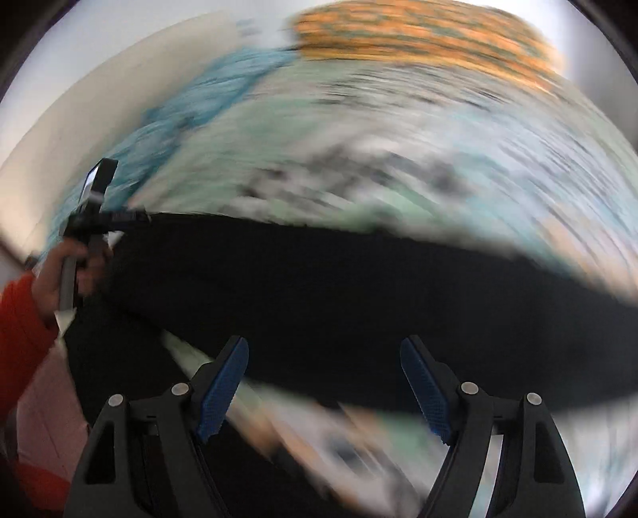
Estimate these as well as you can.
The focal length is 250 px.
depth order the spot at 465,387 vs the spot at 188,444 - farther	the spot at 465,387
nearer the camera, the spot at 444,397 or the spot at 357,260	the spot at 444,397
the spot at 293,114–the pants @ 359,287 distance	51.1 cm
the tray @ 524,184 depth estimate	no tray in view
